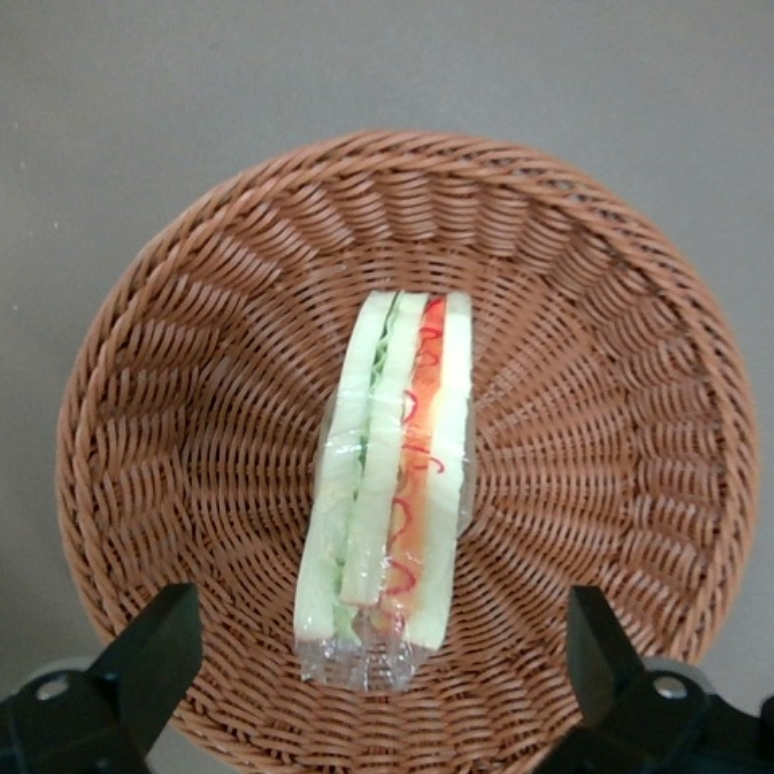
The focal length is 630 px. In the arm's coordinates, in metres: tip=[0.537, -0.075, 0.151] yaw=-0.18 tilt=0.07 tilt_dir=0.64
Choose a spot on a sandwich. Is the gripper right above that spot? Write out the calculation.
Sandwich: pixel (394, 468)
Where the gripper would land: (390, 549)
Error right in the picture: about 0.001 m
Error up in the picture: about 0.021 m
Picture right, in the arm's axes = (cos(yaw), sin(yaw)) = (cos(-0.18), sin(-0.18)) = (0.984, -0.179)
Picture up, in the arm's axes = (-sin(yaw), cos(yaw)) = (0.179, 0.984)
Move = error right * picture right + error up * picture up = 0.001 * (0.984, -0.179) + 0.021 * (0.179, 0.984) = (0.005, 0.020) m
Target = tip + move = (0.537, -0.075) + (0.005, 0.020) = (0.542, -0.055) m
Length of the move = sqrt(0.005^2 + 0.020^2) = 0.021 m
Lined up (within 0.02 m)? 0.021 >= 0.02, so no
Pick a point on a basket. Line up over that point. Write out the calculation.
Basket: pixel (608, 323)
Where the gripper would land: (390, 549)
Error right in the picture: about 0.100 m
Error up in the picture: about 0.070 m
Picture right, in the arm's axes = (cos(yaw), sin(yaw)) = (cos(-0.18), sin(-0.18)) = (0.984, -0.179)
Picture up, in the arm's axes = (-sin(yaw), cos(yaw)) = (0.179, 0.984)
Move = error right * picture right + error up * picture up = 0.100 * (0.984, -0.179) + 0.070 * (0.179, 0.984) = (0.111, 0.051) m
Target = tip + move = (0.537, -0.075) + (0.111, 0.051) = (0.648, -0.024) m
Length of the move = sqrt(0.111^2 + 0.051^2) = 0.122 m
Lined up before moving (within 0.02 m)? 0.122 >= 0.02, so no
